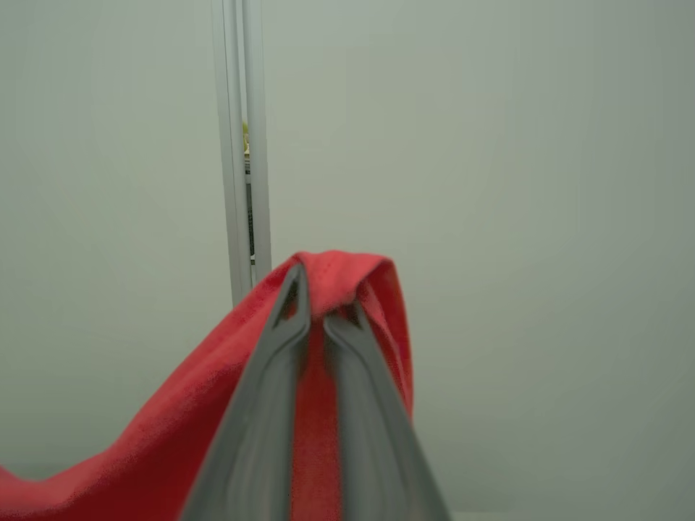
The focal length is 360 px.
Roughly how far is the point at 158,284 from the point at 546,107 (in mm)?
724

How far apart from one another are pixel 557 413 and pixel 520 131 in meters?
0.510

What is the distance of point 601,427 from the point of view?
679mm

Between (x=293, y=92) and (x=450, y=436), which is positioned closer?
(x=293, y=92)

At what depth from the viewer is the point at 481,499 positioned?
2.355 feet

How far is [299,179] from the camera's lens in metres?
0.602

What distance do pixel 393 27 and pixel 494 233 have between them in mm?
368

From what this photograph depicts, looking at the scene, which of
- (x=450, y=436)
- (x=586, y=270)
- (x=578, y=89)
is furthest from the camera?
(x=450, y=436)

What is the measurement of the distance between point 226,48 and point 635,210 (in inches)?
28.33

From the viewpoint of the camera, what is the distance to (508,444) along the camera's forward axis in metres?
0.690

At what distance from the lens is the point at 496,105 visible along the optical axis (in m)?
0.574

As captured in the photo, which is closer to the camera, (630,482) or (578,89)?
(578,89)

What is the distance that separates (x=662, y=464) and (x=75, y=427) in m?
1.168

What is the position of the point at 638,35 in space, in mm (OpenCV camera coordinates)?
(445, -345, 547)

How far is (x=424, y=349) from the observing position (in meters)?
0.657

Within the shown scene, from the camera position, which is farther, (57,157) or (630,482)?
(630,482)

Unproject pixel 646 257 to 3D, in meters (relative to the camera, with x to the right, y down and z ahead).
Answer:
(0.501, -0.006, 0.617)

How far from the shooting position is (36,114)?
56.8 cm

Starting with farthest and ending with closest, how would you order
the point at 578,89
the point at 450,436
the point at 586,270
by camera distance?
the point at 450,436, the point at 586,270, the point at 578,89

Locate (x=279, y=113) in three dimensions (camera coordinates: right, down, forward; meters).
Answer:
(-0.112, -0.245, 0.581)

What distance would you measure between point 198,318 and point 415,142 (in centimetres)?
49.4

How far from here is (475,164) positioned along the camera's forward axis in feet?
1.946

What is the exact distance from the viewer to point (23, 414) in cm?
68.3
